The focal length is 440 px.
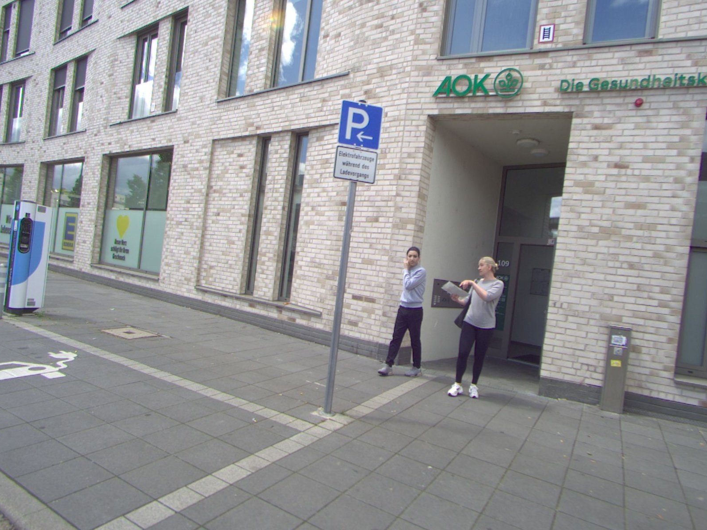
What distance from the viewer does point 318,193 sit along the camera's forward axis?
26.2 feet

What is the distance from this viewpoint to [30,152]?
17165 millimetres

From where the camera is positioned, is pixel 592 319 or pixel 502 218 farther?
pixel 502 218

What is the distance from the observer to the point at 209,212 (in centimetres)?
998

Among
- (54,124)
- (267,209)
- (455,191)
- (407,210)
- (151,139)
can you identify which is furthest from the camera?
(54,124)

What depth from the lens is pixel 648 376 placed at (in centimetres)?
539

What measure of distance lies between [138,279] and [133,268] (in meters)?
0.84

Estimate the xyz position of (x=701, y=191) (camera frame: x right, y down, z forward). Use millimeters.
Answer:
(4300, -870, 5357)

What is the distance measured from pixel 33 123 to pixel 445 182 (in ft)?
57.4

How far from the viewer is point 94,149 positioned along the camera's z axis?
13.7 meters

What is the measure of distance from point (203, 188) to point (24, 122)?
42.5ft

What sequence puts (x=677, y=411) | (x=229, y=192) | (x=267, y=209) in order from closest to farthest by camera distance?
1. (x=677, y=411)
2. (x=267, y=209)
3. (x=229, y=192)

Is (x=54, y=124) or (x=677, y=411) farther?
(x=54, y=124)

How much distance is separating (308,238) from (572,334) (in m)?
4.64

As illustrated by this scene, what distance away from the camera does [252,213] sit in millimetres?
9165

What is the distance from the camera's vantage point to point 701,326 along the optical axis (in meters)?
5.42

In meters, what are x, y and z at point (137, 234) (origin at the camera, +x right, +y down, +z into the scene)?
(-5.99, -0.82, 12.19)

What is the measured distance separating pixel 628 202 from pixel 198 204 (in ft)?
27.8

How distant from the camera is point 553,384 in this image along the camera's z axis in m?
5.78

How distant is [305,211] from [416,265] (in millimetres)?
3027

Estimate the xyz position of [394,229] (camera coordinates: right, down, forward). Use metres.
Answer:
(0.65, -0.53, 6.84)

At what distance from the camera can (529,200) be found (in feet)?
34.3

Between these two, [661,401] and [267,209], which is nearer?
[661,401]
